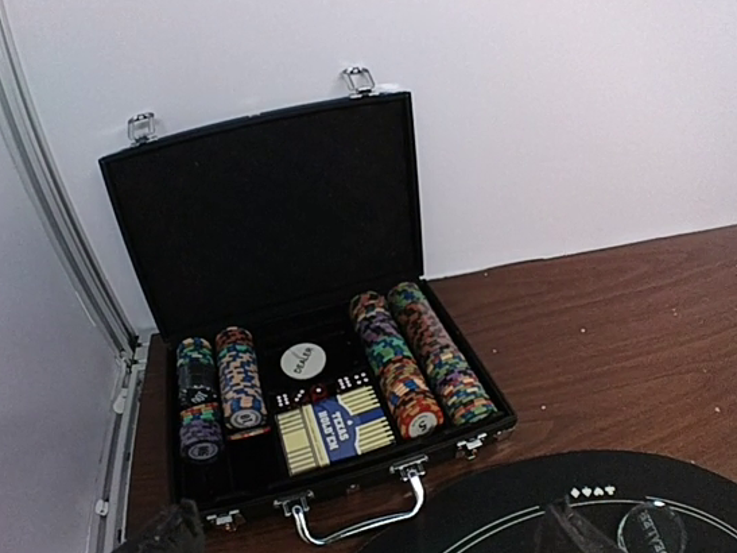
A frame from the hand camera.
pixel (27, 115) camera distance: 34 cm
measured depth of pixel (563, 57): 44 cm
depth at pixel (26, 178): 36 cm
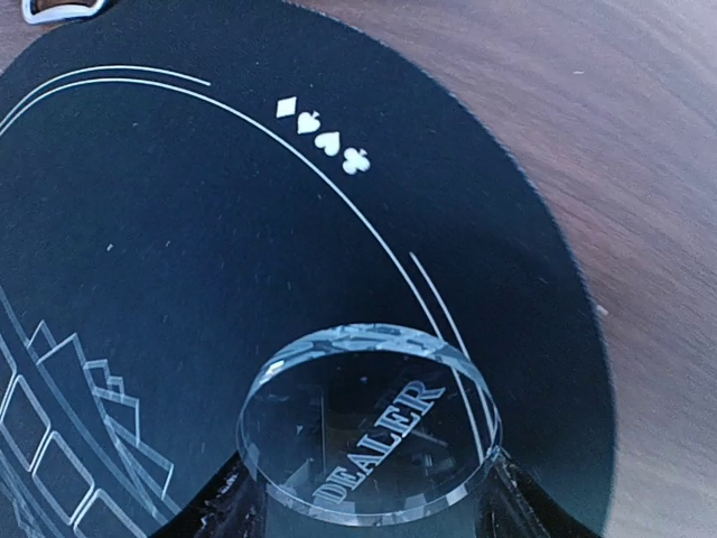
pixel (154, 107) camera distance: 13 cm
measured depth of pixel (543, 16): 12 cm
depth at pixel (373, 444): 8 cm
